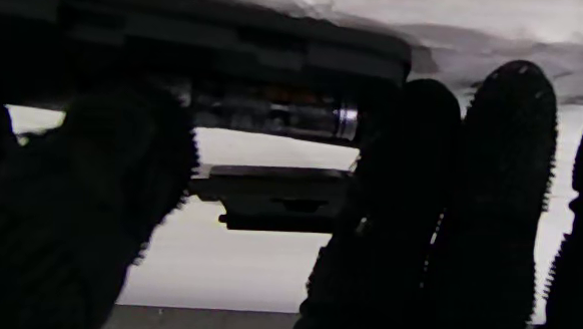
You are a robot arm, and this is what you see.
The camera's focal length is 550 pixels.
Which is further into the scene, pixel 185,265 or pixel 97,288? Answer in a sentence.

It would be pixel 185,265.

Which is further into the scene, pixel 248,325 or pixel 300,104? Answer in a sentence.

It would be pixel 248,325.

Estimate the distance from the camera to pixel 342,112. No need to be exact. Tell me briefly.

Roughly 0.10 metres.

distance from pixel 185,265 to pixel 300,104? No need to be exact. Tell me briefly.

About 0.22 metres.

